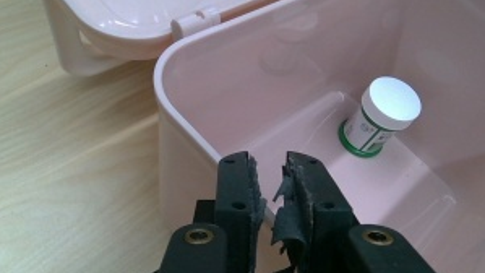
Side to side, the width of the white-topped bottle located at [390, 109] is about 33 mm.
